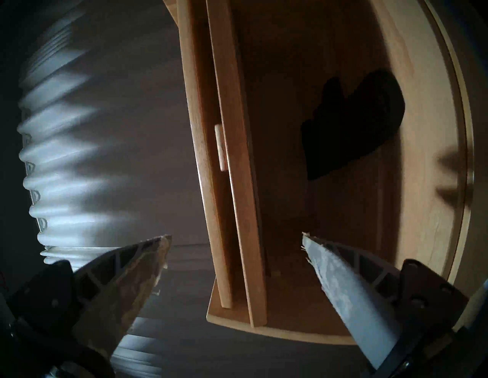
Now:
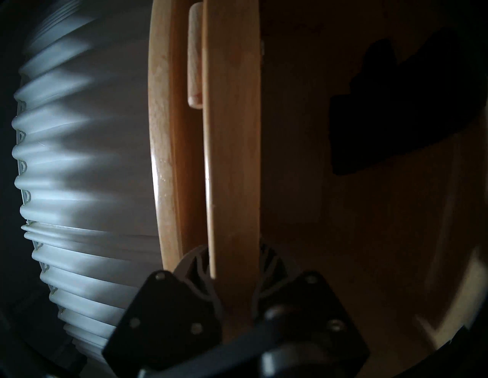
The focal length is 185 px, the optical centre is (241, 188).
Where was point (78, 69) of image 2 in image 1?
[79, 101]
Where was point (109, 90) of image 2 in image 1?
[113, 118]
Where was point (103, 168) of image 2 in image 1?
[116, 190]
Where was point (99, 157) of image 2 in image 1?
[111, 180]
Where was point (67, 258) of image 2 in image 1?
hidden
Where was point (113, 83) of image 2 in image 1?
[115, 112]
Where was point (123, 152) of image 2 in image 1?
[134, 173]
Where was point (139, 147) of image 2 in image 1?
[147, 167]
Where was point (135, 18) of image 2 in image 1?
[126, 49]
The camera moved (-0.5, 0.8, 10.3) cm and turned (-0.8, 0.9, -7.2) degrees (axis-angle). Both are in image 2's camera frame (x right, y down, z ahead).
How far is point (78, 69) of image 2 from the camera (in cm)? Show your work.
Match in image 1: (79, 101)
Lens distortion: too large to triangulate
Depth ≈ 84.8 cm
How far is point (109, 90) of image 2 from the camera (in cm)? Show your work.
Match in image 1: (113, 118)
Lens distortion: too large to triangulate
Depth ≈ 86.2 cm
